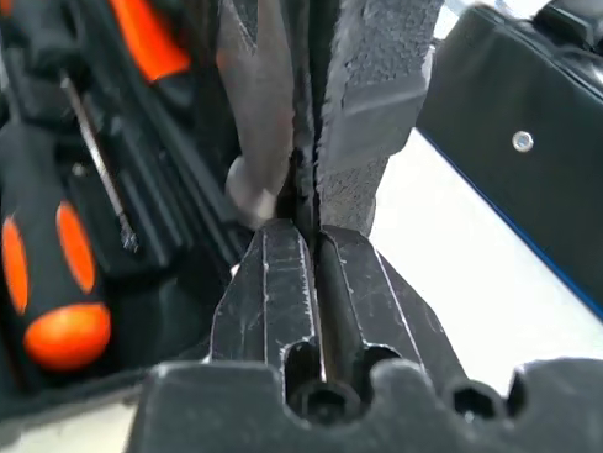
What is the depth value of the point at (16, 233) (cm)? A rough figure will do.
13 centimetres
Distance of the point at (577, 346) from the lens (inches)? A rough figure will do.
12 inches
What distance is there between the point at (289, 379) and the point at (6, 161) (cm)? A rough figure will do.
14 centimetres
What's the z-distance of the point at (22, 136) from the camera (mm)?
160 millimetres
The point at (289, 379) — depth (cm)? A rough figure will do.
6 centimetres
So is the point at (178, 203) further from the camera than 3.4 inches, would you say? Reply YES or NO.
YES
